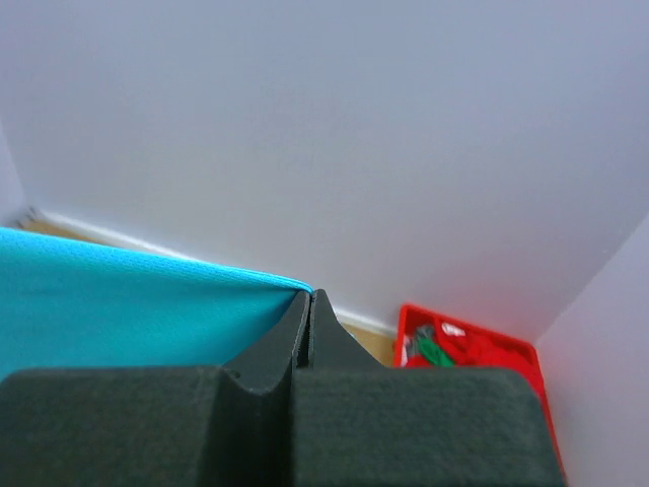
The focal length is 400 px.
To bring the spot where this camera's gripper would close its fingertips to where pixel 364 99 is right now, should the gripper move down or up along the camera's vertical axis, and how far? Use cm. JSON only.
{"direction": "up", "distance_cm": 24.7}

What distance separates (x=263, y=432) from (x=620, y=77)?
0.664 m

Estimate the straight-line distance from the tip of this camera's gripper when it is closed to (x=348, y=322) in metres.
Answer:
0.742

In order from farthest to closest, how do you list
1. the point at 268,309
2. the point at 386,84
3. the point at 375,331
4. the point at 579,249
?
the point at 375,331
the point at 579,249
the point at 386,84
the point at 268,309

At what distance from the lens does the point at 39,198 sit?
925 millimetres

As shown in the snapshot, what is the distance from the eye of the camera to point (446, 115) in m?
0.603

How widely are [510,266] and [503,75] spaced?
34.0 cm

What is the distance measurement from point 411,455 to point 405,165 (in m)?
0.666

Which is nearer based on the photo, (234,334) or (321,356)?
(321,356)

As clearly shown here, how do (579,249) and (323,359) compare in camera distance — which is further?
(579,249)

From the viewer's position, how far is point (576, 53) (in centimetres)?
51.8

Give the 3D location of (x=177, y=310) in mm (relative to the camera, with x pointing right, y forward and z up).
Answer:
(-55, 146, -24)

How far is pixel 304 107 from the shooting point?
0.649 m

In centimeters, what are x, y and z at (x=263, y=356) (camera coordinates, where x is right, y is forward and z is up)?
(-1.4, 8.6, -2.4)

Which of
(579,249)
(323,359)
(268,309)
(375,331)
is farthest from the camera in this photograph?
(375,331)

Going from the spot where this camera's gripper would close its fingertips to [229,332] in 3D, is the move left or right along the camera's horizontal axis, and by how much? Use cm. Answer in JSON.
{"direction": "left", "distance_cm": 3.2}

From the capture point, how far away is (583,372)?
0.654 meters

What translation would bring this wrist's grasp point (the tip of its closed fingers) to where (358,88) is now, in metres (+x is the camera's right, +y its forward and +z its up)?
(0.054, 0.462, 0.261)

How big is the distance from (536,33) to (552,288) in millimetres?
443

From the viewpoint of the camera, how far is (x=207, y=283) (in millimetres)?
143

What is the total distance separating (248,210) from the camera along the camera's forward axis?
0.798 metres

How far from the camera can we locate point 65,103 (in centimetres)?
75.4

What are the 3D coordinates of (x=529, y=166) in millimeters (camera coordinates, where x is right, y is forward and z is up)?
(316, 617, 123)

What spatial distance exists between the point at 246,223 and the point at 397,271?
320mm

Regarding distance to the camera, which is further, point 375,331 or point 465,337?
point 375,331

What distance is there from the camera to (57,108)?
765 millimetres

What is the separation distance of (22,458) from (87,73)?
0.853 m
